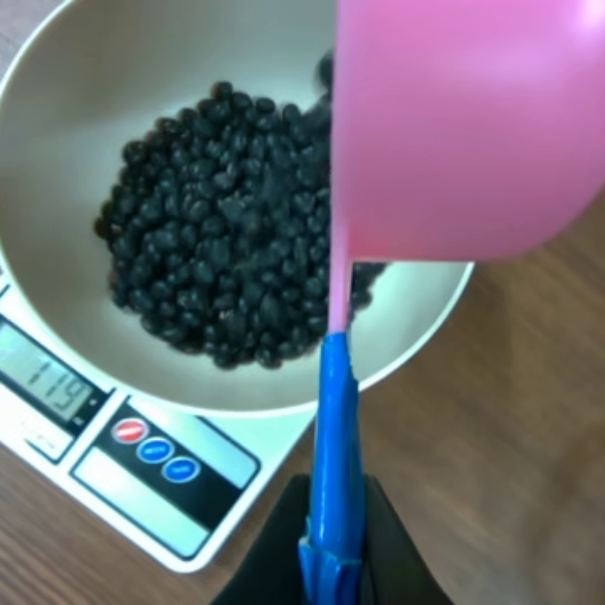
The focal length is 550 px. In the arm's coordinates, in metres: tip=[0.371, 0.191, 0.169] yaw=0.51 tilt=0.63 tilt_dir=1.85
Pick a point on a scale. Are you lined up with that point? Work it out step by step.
Scale: pixel (167, 469)
Where the gripper would land if lowered straight down: (281, 440)
Error right in the picture ~ -0.051 m
Error up in the picture ~ -0.013 m
Picture right, in the arm's axes = (cos(yaw), sin(yaw)) = (cos(0.51), sin(0.51)) = (0.873, 0.488)
Picture up, in the arm's axes = (-sin(yaw), cos(yaw)) = (-0.488, 0.873)
Move = error right * picture right + error up * picture up = -0.051 * (0.873, 0.488) + (-0.013) * (-0.488, 0.873) = (-0.038, -0.036) m
Target = tip + move = (0.371, 0.191) + (-0.038, -0.036) = (0.333, 0.155) m
Length of the move = sqrt((-0.038)**2 + (-0.036)**2) = 0.052 m
Lined up (within 0.02 m)? 0.052 >= 0.02, so no
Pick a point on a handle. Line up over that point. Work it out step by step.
Handle: pixel (331, 545)
Where the gripper would land if lowered straight down: (281, 440)
Error right in the picture ~ -0.005 m (measured in the arm's xy plane; from this camera angle, the point appears right of the landing spot)
Error up in the picture ~ -0.001 m
Picture right, in the arm's axes = (cos(yaw), sin(yaw)) = (cos(0.51), sin(0.51)) = (0.873, 0.488)
Picture up, in the arm's axes = (-sin(yaw), cos(yaw)) = (-0.488, 0.873)
Move = error right * picture right + error up * picture up = -0.005 * (0.873, 0.488) + (-0.001) * (-0.488, 0.873) = (-0.004, -0.003) m
Target = tip + move = (0.371, 0.191) + (-0.004, -0.003) = (0.367, 0.188) m
Length of the move = sqrt((-0.004)**2 + (-0.003)**2) = 0.005 m
Lined up already (within 0.02 m)? 0.005 < 0.02, so yes
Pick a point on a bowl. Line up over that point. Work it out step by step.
Bowl: pixel (123, 59)
Where the gripper would land if lowered straight down: (281, 440)
Error right in the picture ~ -0.067 m
Error up in the picture ~ 0.146 m
Picture right, in the arm's axes = (cos(yaw), sin(yaw)) = (cos(0.51), sin(0.51)) = (0.873, 0.488)
Picture up, in the arm's axes = (-sin(yaw), cos(yaw)) = (-0.488, 0.873)
Move = error right * picture right + error up * picture up = -0.067 * (0.873, 0.488) + 0.146 * (-0.488, 0.873) = (-0.130, 0.095) m
Target = tip + move = (0.371, 0.191) + (-0.130, 0.095) = (0.241, 0.286) m
Length of the move = sqrt((-0.130)**2 + 0.095**2) = 0.161 m
Lined up already (within 0.02 m)? 0.161 >= 0.02, so no
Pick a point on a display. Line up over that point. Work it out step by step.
Display: pixel (41, 375)
Where the gripper would land if lowered straight down: (281, 440)
Error right in the picture ~ -0.108 m
Error up in the picture ~ 0.028 m
Picture right, in the arm's axes = (cos(yaw), sin(yaw)) = (cos(0.51), sin(0.51)) = (0.873, 0.488)
Picture up, in the arm's axes = (-sin(yaw), cos(yaw)) = (-0.488, 0.873)
Move = error right * picture right + error up * picture up = -0.108 * (0.873, 0.488) + 0.028 * (-0.488, 0.873) = (-0.108, -0.028) m
Target = tip + move = (0.371, 0.191) + (-0.108, -0.028) = (0.263, 0.163) m
Length of the move = sqrt((-0.108)**2 + (-0.028)**2) = 0.112 m
Lined up already (within 0.02 m)? 0.112 >= 0.02, so no
